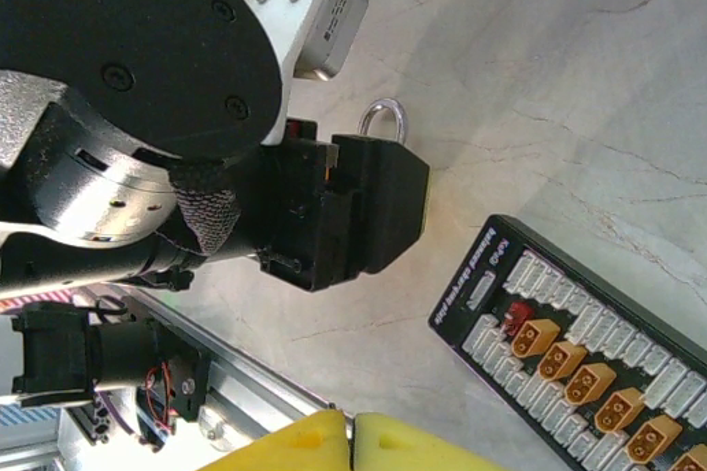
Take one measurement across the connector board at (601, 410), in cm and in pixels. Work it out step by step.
Actual size: about 6.8 cm
Edges: (566, 461), (664, 322)
Size in pixels = sqrt((664 - 566)^2 + (461 - 322)^2) = 170 px
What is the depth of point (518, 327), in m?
0.237
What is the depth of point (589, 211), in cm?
23.4
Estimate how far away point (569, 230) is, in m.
0.240
